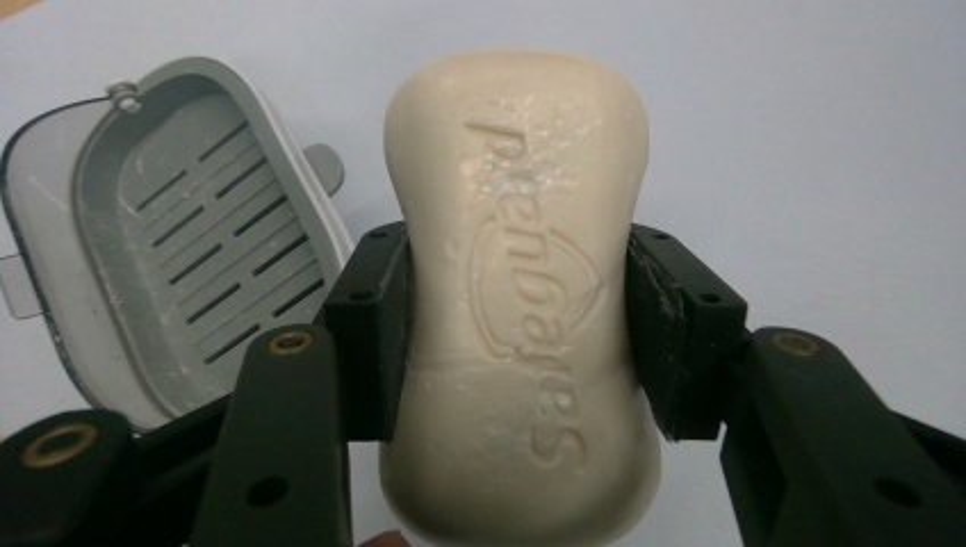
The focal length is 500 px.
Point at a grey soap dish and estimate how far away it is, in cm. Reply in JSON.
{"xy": [178, 231], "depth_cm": 17.7}
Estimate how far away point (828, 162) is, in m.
0.212
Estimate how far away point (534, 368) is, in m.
0.075
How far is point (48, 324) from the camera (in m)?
0.133
